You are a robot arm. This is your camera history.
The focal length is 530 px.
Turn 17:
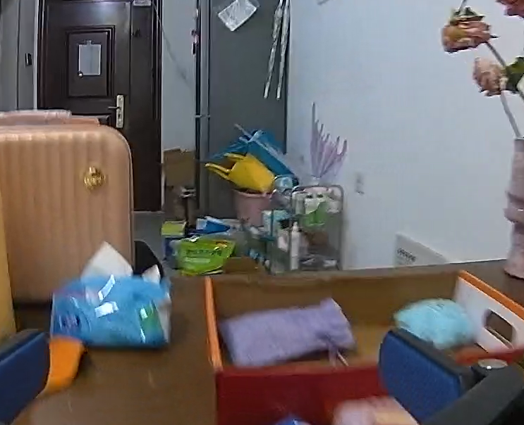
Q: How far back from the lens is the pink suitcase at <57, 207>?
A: 24.3 inches
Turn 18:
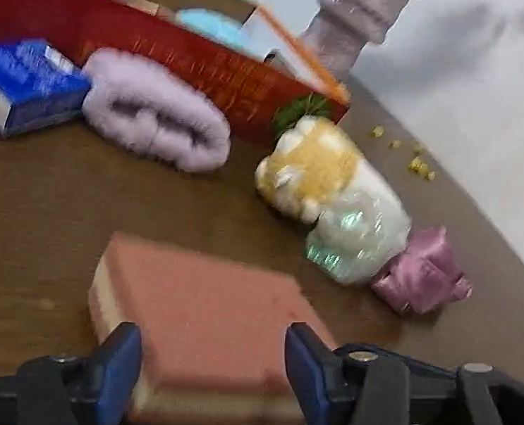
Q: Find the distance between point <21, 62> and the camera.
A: 10.4 inches
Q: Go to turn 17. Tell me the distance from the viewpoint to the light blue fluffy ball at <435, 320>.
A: 22.5 inches
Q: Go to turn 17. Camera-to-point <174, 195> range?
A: 177.4 inches
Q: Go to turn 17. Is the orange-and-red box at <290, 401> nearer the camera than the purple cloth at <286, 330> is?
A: yes
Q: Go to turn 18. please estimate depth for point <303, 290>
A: 12.3 inches
